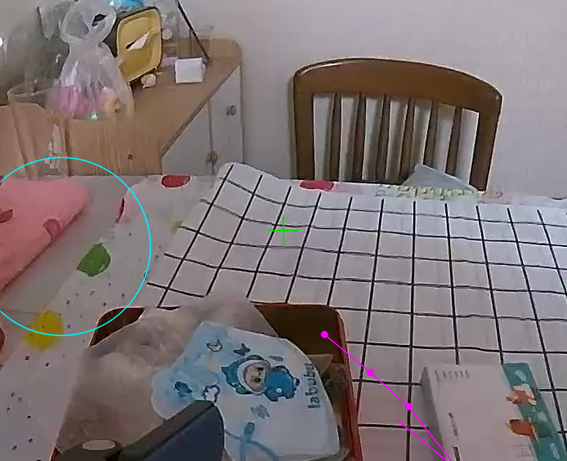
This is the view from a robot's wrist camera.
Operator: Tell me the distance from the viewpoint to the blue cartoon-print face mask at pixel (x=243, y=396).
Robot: 0.36 metres
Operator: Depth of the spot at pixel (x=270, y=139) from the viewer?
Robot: 1.48 metres
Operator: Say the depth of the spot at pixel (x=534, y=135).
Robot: 1.37 metres
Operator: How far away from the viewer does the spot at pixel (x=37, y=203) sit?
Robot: 0.71 metres
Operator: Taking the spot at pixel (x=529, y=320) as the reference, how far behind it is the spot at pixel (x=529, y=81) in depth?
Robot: 0.79 metres
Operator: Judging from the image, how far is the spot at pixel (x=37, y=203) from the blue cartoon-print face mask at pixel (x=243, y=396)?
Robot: 0.47 metres
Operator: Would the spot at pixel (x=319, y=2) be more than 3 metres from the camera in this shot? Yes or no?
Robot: No
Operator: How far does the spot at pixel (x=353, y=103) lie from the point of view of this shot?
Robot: 1.36 metres
